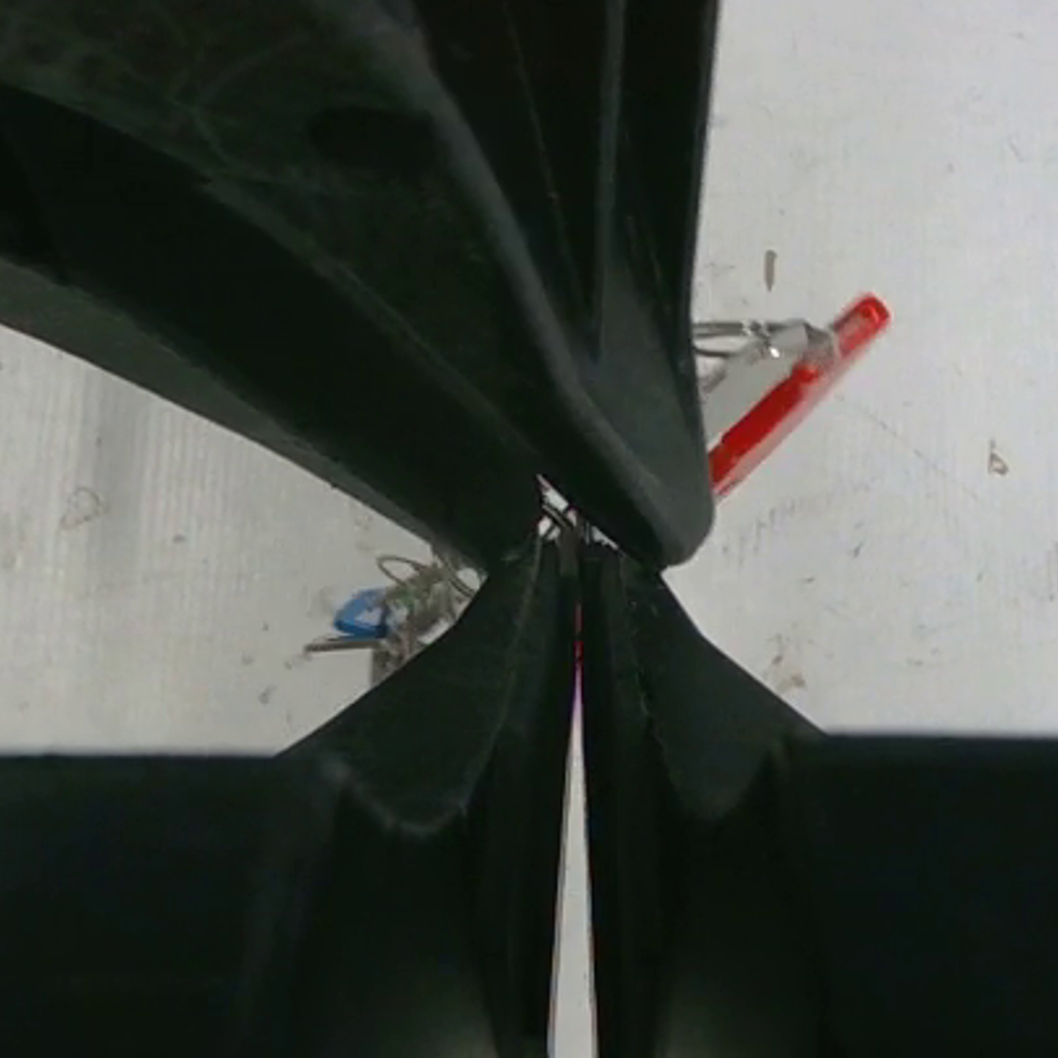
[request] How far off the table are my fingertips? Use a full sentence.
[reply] To bring its tips level with the table, the hand must descend 18.5 cm.
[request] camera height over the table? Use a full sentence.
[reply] The camera is 33.5 cm above the table.
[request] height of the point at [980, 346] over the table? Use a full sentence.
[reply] Relative to the table, the height of the point at [980, 346] is 0.0 cm.
